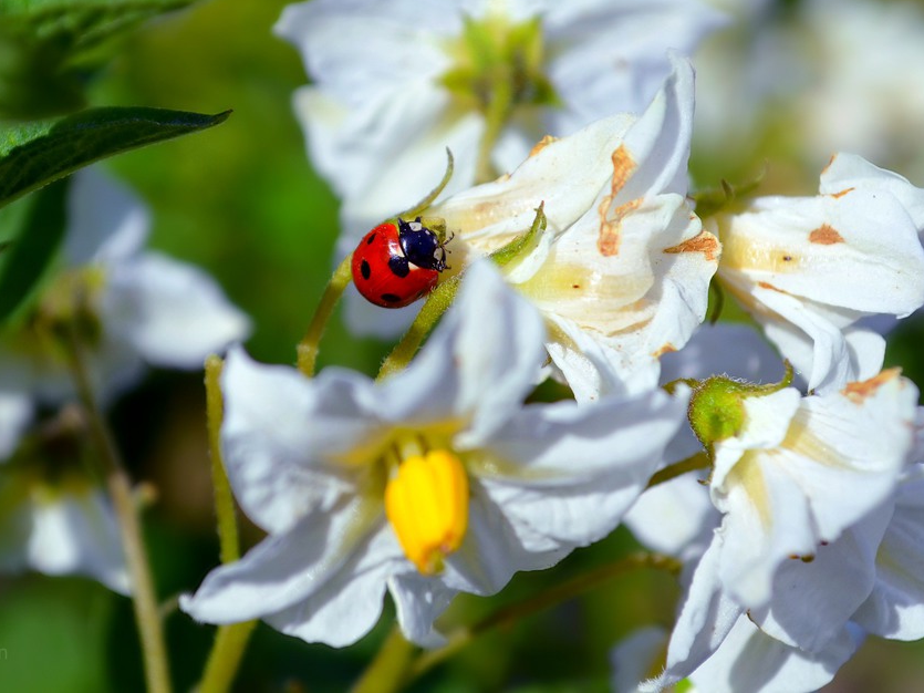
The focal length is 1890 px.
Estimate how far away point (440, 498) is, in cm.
11.4
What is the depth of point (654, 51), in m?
0.171
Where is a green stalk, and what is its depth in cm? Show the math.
Position in the image: (540, 603)
Edge pixels: (412, 665), (671, 557)
Size in the image = √((671 - 412)² + (665 - 557)²) = 281 px
Physical size ≈ 2.1 cm
Distance from the camera = focal length × physical size / size in the image = 1890 × 2.1 / 281 = 14.1 cm
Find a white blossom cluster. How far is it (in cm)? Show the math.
Position in the image: (42, 384)
Edge pixels: (2, 570), (145, 208)
Size in the image = √((145 - 2)² + (570 - 208)²) = 389 px
Physical size ≈ 3.6 cm
Distance from the camera = focal length × physical size / size in the image = 1890 × 3.6 / 389 = 17.5 cm
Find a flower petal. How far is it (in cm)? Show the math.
Position in the image: (577, 462)
Edge pixels: (492, 497), (683, 417)
Size in the image = √((683 - 492)² + (497 - 417)²) = 207 px
Physical size ≈ 1.2 cm
Distance from the camera = focal length × physical size / size in the image = 1890 × 1.2 / 207 = 11.0 cm
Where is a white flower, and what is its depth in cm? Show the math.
Position in the image: (421, 475)
Edge pixels: (182, 599), (682, 395)
Size in the image = √((682 - 182)² + (599 - 395)²) = 540 px
Physical size ≈ 3.3 cm
Distance from the camera = focal length × physical size / size in the image = 1890 × 3.3 / 540 = 11.6 cm
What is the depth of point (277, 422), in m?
0.109
